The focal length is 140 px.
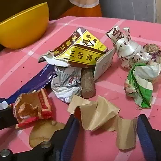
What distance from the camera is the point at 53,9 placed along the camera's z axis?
390mm

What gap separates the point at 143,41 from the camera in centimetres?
19.4

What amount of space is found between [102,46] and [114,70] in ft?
0.11

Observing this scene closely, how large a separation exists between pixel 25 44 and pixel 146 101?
9.64 inches

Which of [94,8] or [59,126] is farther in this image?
[94,8]

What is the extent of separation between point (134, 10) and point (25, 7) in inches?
18.71

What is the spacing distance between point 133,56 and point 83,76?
0.192 feet

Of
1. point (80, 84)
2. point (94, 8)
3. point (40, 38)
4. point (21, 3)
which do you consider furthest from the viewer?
point (94, 8)

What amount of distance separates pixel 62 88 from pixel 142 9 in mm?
582

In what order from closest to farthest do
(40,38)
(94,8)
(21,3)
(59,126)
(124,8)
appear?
(59,126) → (40,38) → (21,3) → (94,8) → (124,8)

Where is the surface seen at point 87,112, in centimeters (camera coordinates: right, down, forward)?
(0.5, 2.6, 11.4)

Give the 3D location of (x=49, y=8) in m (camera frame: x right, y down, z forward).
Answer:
(-0.100, -0.210, 0.379)

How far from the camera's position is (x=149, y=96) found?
0.371 feet

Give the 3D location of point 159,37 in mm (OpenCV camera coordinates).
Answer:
(123, -70, 193)

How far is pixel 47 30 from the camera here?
297mm

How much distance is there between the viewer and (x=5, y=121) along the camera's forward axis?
0.421 ft

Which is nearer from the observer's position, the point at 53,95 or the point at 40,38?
the point at 53,95

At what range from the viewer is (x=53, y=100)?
16.2 centimetres

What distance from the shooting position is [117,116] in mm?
110

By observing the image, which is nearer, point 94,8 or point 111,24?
point 111,24

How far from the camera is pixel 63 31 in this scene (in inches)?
10.61

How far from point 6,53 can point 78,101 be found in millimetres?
237

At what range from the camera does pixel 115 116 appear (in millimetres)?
111
